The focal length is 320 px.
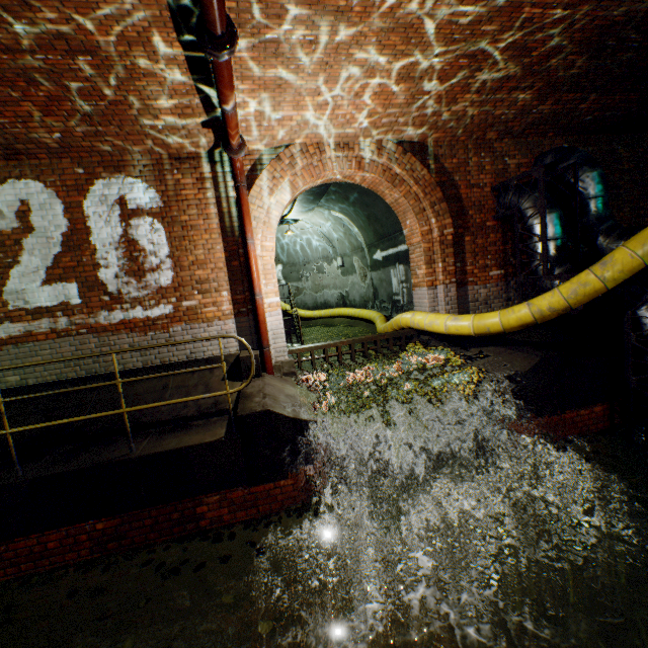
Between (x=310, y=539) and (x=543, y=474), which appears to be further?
(x=543, y=474)

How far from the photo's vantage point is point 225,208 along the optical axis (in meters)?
6.09

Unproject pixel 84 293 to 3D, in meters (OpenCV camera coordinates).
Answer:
(-4.25, -0.55, 5.75)

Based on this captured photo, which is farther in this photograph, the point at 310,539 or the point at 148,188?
the point at 148,188

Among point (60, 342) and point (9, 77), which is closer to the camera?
point (9, 77)

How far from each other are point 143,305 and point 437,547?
6564mm

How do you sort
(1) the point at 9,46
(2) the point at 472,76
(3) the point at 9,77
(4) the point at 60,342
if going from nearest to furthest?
(1) the point at 9,46, (3) the point at 9,77, (2) the point at 472,76, (4) the point at 60,342

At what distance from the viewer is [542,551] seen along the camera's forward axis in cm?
546

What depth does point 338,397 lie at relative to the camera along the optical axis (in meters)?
5.35

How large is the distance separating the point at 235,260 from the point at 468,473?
5.52 metres

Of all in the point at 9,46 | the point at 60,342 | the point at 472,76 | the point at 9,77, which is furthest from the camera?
the point at 60,342

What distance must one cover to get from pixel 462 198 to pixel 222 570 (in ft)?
26.0

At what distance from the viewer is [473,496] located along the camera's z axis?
5.28m

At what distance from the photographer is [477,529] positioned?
5297 mm

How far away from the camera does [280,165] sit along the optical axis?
240 inches

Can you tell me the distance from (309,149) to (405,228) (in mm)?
2751

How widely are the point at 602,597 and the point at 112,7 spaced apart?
35.7 ft

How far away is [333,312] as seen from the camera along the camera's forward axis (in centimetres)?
1502

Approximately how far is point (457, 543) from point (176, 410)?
5.05m

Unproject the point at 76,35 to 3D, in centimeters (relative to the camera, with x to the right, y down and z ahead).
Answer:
(-268, -312, 351)

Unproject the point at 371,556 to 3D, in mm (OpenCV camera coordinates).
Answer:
(701, 3460, 4824)

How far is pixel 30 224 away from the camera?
5.50m

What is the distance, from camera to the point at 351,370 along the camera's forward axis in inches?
290
